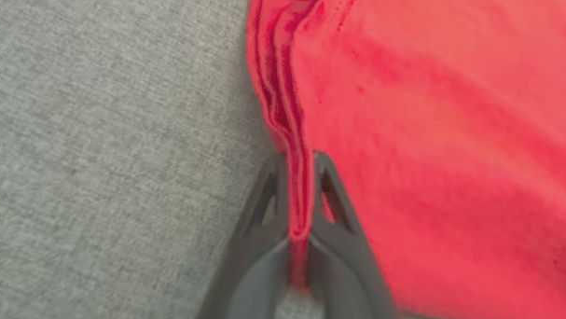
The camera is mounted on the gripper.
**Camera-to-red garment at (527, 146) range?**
16.8 centimeters.

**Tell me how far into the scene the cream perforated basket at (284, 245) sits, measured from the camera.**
Cream perforated basket not found.

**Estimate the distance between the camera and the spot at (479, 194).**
14.1 centimeters.

